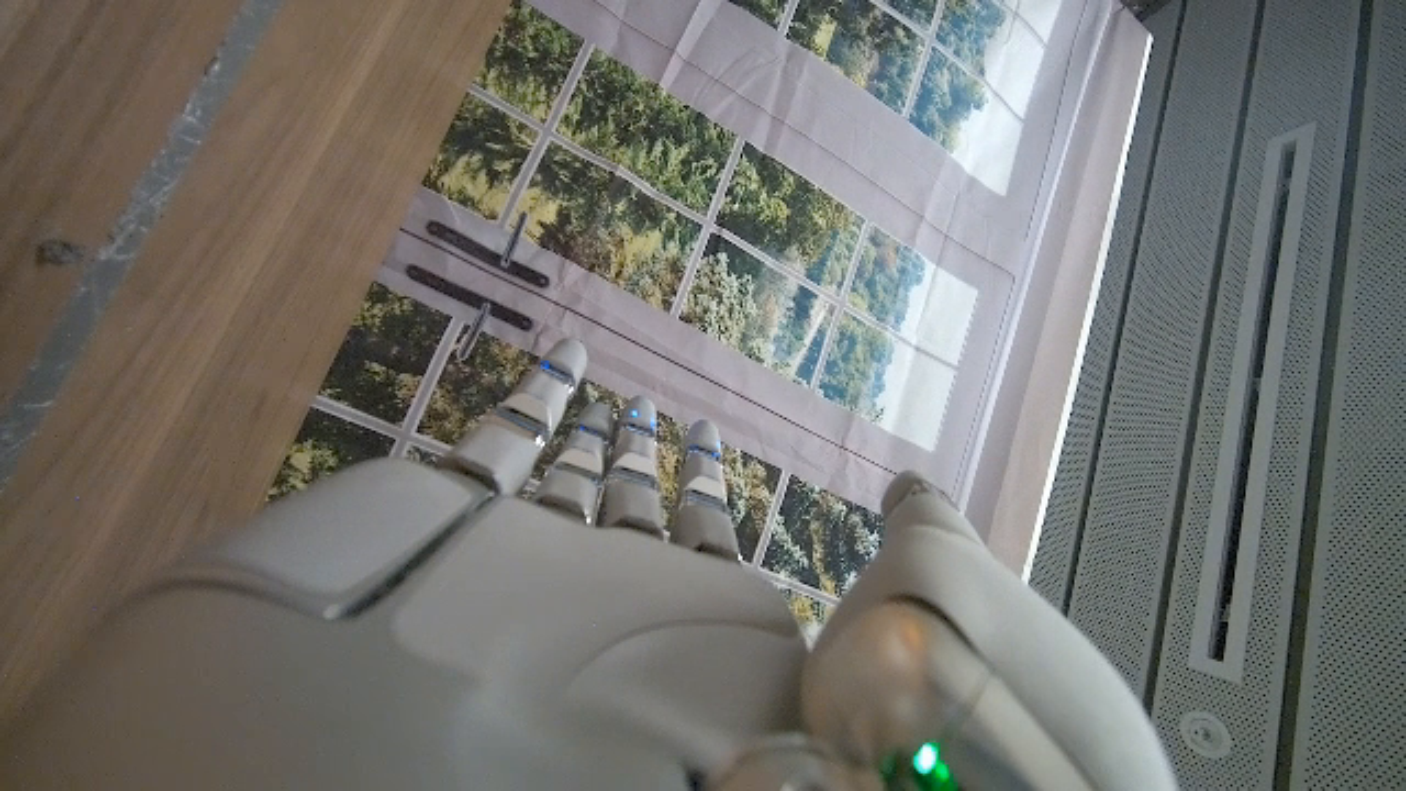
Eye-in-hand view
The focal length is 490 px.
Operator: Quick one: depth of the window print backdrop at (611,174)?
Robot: 55.6 cm
